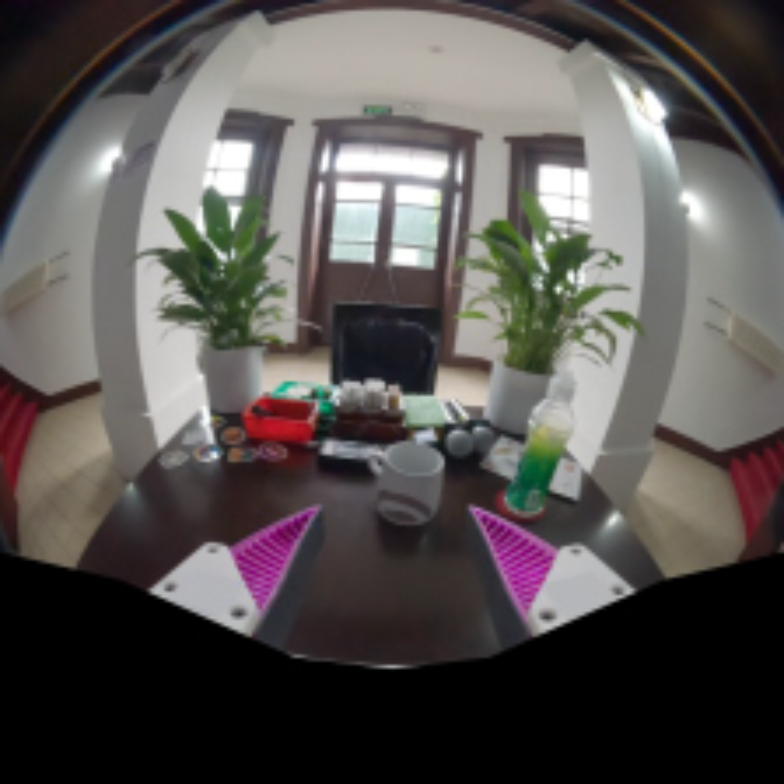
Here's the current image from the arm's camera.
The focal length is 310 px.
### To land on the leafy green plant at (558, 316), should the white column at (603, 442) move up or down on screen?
up

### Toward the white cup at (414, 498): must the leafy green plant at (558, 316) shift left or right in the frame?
left

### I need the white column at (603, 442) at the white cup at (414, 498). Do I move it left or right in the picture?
left

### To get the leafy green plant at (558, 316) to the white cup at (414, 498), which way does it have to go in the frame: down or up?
down

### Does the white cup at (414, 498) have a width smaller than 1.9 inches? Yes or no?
no

